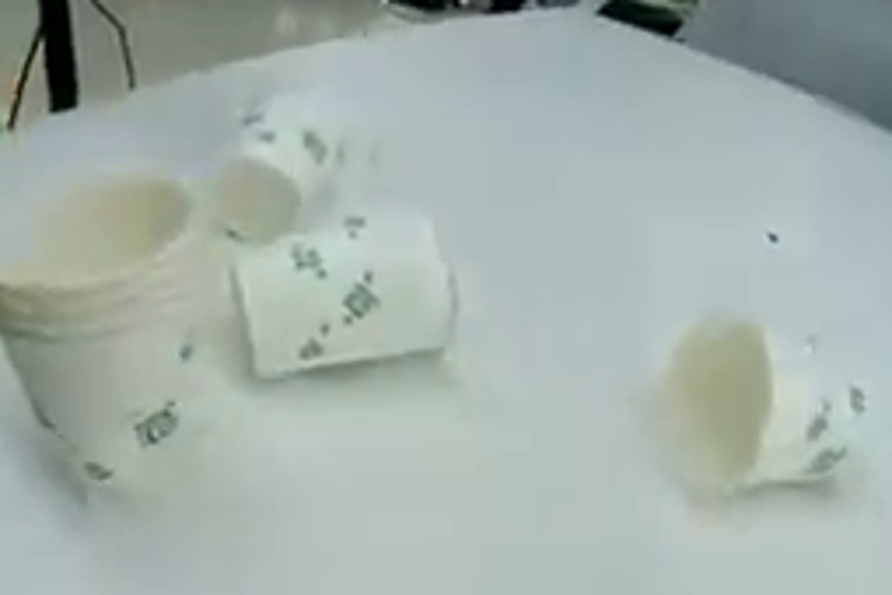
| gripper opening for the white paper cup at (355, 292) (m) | 0.056 |
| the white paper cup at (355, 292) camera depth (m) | 0.284 |
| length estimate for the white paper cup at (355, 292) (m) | 0.085 |
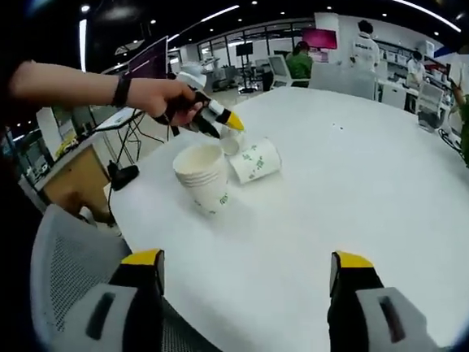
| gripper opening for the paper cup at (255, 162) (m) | 0.056 |
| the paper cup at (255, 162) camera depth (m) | 0.299 |
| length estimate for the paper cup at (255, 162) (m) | 0.083 |
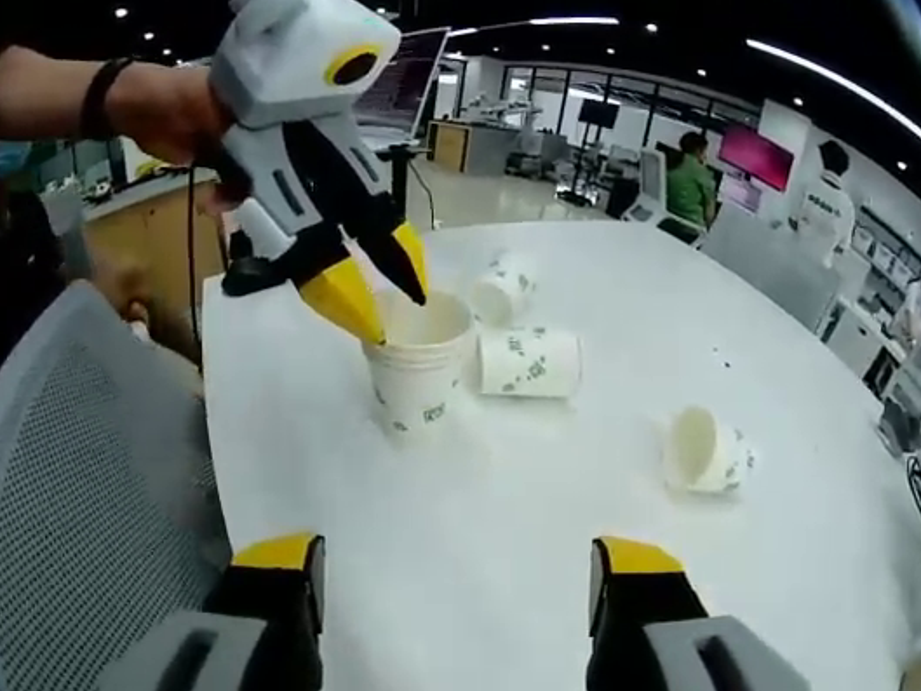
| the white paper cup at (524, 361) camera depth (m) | 0.292 |
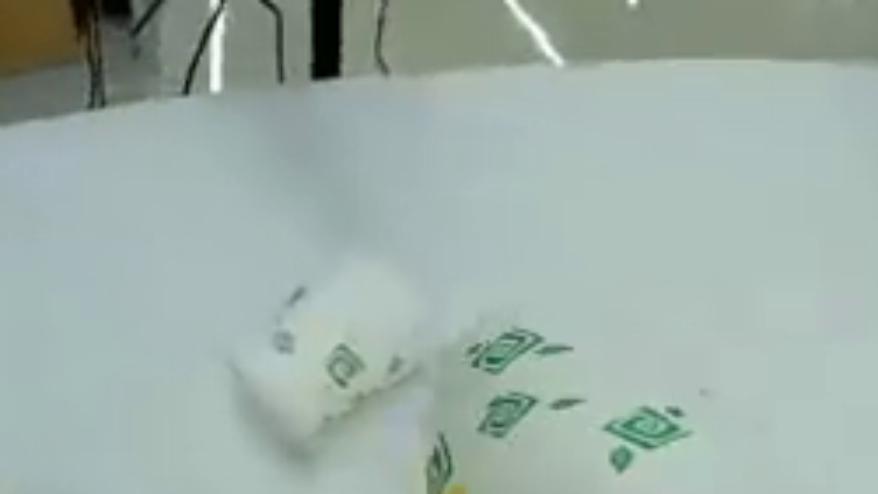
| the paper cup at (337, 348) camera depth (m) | 0.320 |
